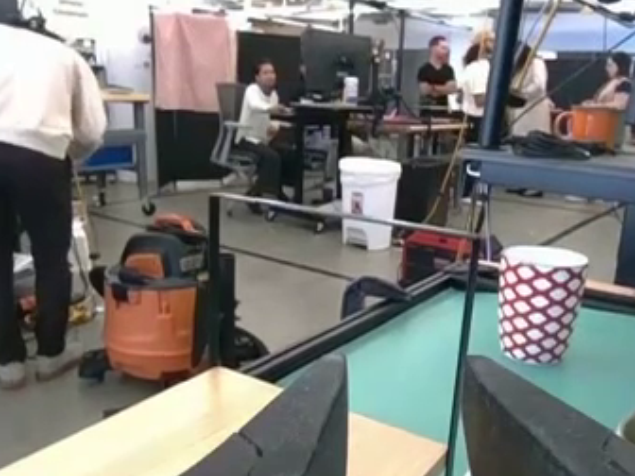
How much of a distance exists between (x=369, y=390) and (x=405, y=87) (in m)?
4.728

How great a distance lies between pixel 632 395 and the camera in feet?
1.732

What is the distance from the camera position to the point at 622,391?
1.758 ft

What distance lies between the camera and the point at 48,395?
6.978 ft

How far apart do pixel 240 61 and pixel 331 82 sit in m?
0.696

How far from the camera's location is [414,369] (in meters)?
0.575

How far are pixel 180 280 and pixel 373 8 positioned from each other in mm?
3627

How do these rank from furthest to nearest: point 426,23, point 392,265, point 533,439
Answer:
point 426,23 → point 392,265 → point 533,439

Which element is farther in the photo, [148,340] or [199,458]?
[148,340]

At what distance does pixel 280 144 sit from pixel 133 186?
1.204 meters

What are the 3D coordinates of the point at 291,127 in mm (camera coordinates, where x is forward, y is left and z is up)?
(4419, 176, 779)

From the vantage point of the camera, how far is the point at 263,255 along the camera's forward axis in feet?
12.230

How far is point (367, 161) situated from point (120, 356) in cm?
221.2

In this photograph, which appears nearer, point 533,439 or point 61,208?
point 533,439

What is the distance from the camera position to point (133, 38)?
486.9cm

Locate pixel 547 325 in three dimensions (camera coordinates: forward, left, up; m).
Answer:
(0.563, -0.217, -0.083)

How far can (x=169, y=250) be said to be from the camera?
2102mm

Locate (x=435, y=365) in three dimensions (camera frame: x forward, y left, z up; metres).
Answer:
(0.585, -0.115, -0.124)

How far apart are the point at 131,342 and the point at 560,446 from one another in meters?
2.137

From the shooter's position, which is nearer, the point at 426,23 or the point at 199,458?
the point at 199,458

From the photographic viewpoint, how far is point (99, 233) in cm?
369.7

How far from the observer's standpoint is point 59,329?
2239 millimetres

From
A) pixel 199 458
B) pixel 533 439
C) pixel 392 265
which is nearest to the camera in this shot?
pixel 533 439
